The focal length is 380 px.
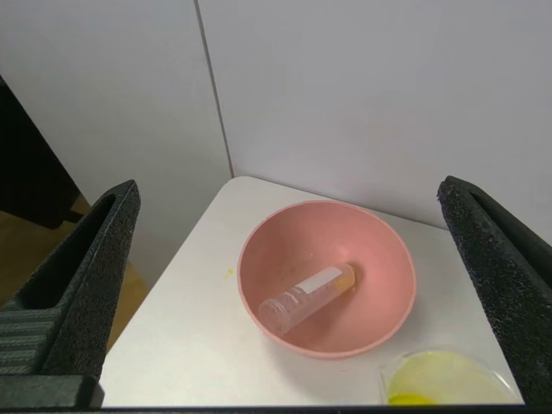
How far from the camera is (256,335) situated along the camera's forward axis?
14.67 inches

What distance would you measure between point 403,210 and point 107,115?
16.50 inches

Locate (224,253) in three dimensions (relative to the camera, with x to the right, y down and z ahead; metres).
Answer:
(-0.059, 0.054, 0.432)

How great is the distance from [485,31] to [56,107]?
22.70 inches

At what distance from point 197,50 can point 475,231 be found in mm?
346

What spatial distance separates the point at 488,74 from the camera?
0.944 ft

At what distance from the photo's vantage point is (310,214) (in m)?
0.38

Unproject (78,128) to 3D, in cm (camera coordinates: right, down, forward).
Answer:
(-31.8, -12.6, 59.4)

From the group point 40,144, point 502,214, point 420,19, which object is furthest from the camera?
point 40,144

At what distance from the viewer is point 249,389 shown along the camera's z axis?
34.2 centimetres

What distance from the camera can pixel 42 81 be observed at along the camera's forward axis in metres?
0.53

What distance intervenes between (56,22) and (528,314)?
518 millimetres

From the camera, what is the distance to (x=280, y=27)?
0.32 m

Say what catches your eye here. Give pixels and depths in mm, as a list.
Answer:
- bowl (388, 323): 304 mm
- yellow pigment tube (307, 297): 335 mm

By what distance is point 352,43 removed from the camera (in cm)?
31.0

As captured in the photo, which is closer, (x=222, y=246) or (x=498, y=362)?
(x=498, y=362)

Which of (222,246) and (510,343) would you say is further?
(222,246)

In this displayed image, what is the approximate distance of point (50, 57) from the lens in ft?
1.57
